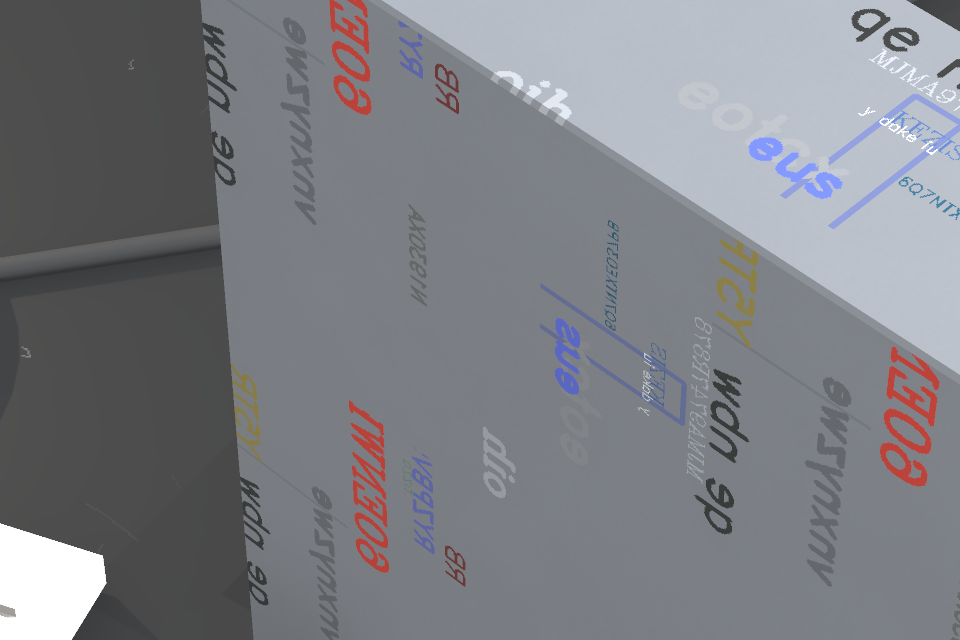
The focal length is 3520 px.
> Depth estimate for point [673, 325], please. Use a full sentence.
The range from the camera to point [673, 325] is 52.8 centimeters.
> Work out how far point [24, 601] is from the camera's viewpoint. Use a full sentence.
The z-distance from the camera to point [24, 601] is 81.5 centimeters.
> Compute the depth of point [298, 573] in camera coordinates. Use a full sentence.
Along the camera's viewing axis, point [298, 573] is 66.6 centimeters out.
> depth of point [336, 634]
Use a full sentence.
Looking through the camera, point [336, 634] is about 66.9 centimeters away.
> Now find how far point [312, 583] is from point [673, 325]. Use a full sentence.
The distance of point [673, 325] from point [312, 583] is about 15.7 centimeters.
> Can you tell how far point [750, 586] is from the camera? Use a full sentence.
The depth of point [750, 586] is 55.2 centimeters.
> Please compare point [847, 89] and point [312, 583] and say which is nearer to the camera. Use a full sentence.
In the comparison between point [847, 89] and point [312, 583], the closer to the camera is point [847, 89].
